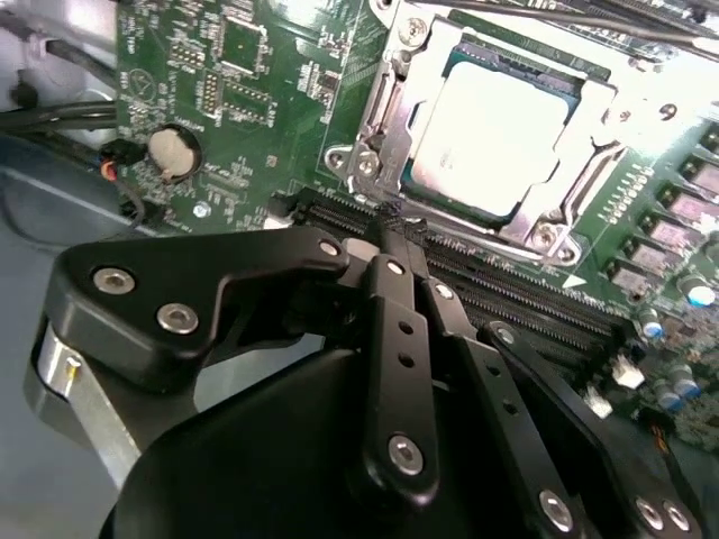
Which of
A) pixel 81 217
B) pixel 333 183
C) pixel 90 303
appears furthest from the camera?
pixel 81 217

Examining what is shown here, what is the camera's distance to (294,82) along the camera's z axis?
160mm

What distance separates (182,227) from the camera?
0.209 meters

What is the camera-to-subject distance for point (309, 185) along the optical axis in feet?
0.591

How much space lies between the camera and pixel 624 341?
0.166 m

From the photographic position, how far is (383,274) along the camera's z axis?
0.112m

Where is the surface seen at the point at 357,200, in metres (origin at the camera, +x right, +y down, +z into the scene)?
(0.000, -0.026, 0.173)

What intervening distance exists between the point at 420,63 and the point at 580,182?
6.6 cm

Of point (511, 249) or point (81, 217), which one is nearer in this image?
point (511, 249)

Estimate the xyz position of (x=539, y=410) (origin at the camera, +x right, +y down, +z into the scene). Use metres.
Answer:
(0.041, 0.032, 0.100)

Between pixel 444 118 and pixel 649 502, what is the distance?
0.379 feet

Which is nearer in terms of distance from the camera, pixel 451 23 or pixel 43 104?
pixel 451 23

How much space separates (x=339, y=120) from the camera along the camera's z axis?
163 millimetres

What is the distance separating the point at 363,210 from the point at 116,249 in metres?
0.114

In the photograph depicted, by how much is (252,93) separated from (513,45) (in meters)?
0.093

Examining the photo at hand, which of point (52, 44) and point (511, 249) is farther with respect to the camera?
point (52, 44)

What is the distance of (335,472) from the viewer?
0.064 meters

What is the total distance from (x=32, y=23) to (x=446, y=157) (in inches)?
7.40

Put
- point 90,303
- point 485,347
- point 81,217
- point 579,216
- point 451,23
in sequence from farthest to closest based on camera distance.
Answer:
point 81,217, point 579,216, point 451,23, point 485,347, point 90,303

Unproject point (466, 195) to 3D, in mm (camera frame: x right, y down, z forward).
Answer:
(39, -25, 157)

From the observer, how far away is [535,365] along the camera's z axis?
11.0cm

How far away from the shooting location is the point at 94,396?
6.7 cm

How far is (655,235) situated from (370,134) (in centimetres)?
10.3
